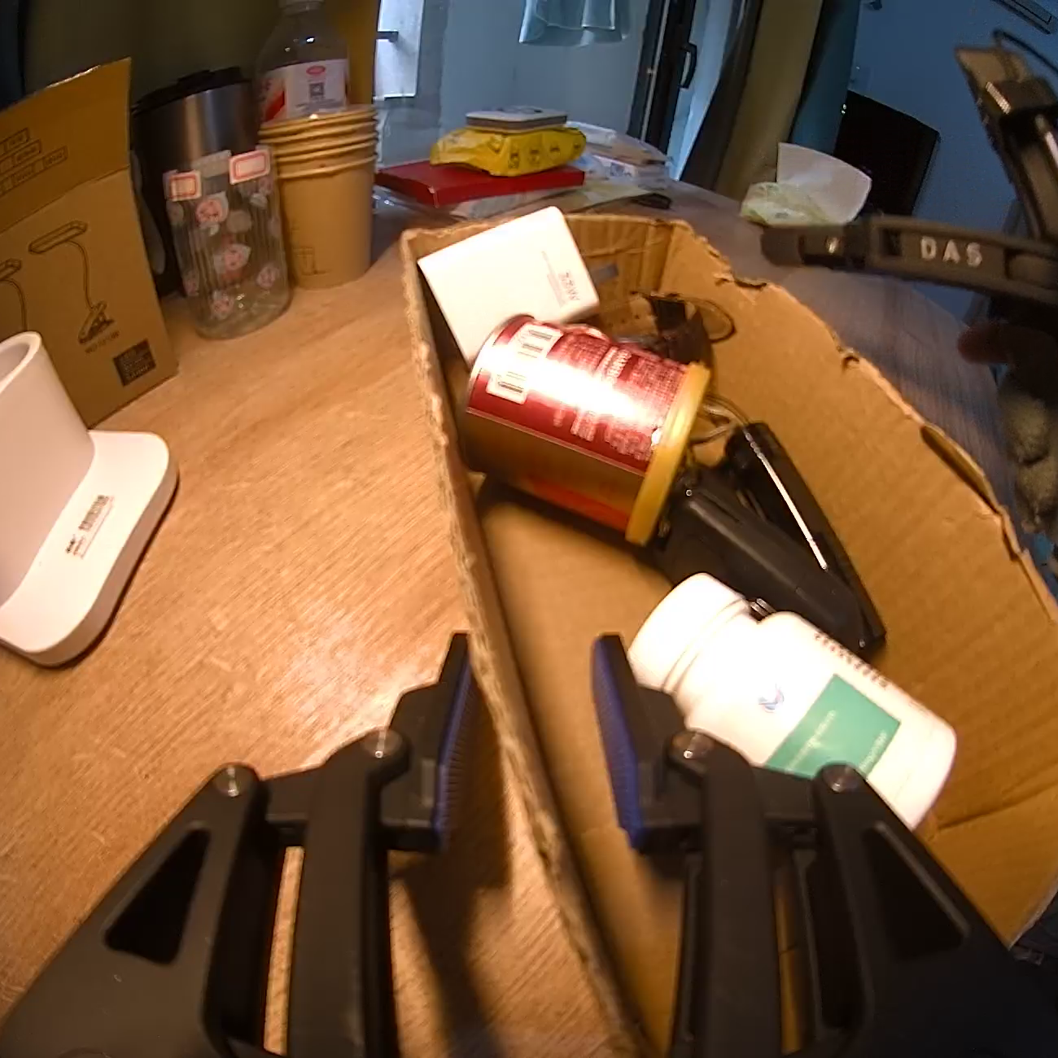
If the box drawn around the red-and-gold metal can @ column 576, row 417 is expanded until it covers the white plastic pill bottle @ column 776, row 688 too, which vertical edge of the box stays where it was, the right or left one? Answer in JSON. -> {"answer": "left"}
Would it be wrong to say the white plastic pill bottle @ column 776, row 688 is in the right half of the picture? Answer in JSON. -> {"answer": "no"}
